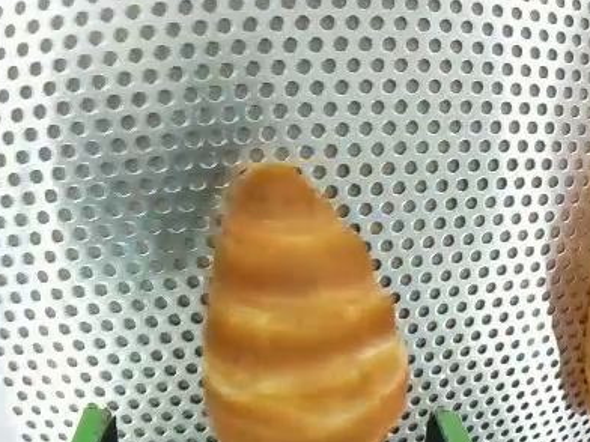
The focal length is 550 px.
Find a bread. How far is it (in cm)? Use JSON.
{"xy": [304, 357], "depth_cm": 15.3}
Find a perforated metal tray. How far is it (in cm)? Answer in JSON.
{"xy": [74, 74], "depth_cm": 15.6}
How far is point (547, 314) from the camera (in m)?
0.212
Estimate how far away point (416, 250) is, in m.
0.193
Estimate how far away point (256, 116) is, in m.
0.170
